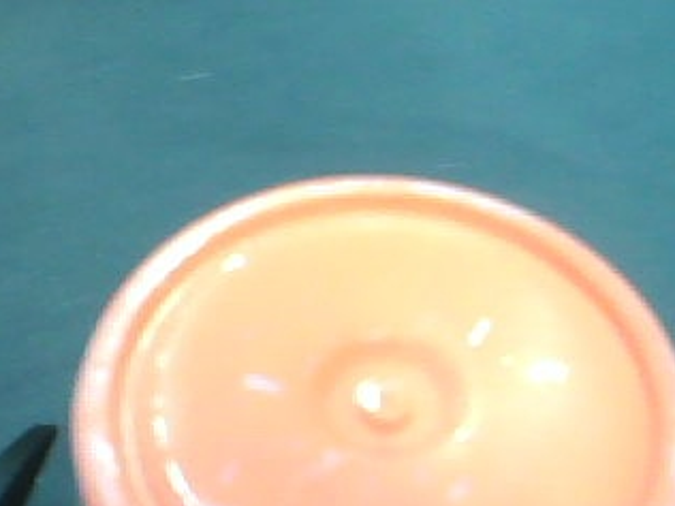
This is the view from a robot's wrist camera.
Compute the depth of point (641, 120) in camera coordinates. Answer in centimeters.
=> 60.3
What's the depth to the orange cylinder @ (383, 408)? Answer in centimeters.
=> 8.5
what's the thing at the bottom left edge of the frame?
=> It's a dark, pointed piece, probably the tip of a gripper finger.
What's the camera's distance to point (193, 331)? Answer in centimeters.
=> 9.0
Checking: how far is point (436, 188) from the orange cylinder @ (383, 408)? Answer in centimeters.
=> 2.6
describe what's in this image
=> A close, blurry view of a shiny round orange-pink object with a raised rim and a small circular feature in its center, against a plain teal surface, with a dark tip poking in at the edge.
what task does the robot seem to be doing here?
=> Unclear, maybe reaching for a round object
